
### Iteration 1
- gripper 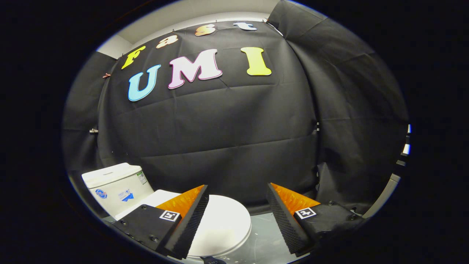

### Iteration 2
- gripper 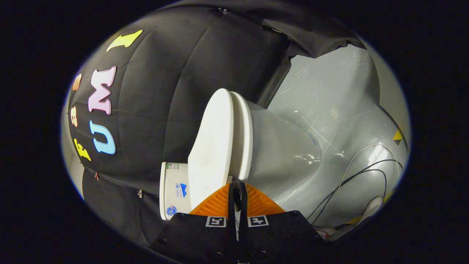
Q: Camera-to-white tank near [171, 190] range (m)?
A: 0.43 meters.
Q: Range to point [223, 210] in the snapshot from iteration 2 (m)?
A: 0.08 meters.
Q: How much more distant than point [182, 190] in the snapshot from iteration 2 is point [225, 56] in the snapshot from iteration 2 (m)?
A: 0.14 meters.
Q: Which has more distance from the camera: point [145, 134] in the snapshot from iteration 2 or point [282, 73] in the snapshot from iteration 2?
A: Point [282, 73] in the snapshot from iteration 2.
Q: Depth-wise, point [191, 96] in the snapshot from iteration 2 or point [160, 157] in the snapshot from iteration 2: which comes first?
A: Point [191, 96] in the snapshot from iteration 2.
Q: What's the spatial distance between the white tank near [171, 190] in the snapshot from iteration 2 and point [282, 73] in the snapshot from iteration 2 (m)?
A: 1.14 meters.
